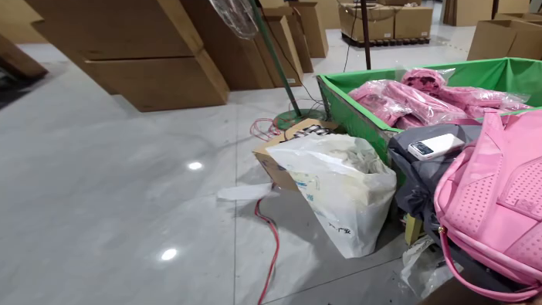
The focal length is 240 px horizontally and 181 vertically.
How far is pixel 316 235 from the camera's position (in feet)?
3.91

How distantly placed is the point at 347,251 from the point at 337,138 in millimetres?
627

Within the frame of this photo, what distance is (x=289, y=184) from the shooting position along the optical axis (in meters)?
1.55

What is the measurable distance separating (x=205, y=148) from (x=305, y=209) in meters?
1.15

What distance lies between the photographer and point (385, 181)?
2.393 feet

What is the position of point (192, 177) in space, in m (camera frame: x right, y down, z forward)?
(-0.459, 0.223, 2.001)

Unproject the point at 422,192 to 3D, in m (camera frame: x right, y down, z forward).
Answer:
(0.316, 0.120, 0.476)

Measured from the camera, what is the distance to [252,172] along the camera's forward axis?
177.4cm

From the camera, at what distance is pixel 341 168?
773mm

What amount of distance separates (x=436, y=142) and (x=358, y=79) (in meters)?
1.37

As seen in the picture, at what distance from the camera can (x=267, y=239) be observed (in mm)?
1278

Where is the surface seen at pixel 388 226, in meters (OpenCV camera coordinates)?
(0.520, 0.487, 1.079)

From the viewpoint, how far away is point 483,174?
29.7 centimetres

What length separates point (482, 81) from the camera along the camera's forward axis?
5.737 ft

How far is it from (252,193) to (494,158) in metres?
1.39

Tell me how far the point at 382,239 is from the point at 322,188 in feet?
1.59

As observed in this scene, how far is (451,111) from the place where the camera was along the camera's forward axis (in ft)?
3.21
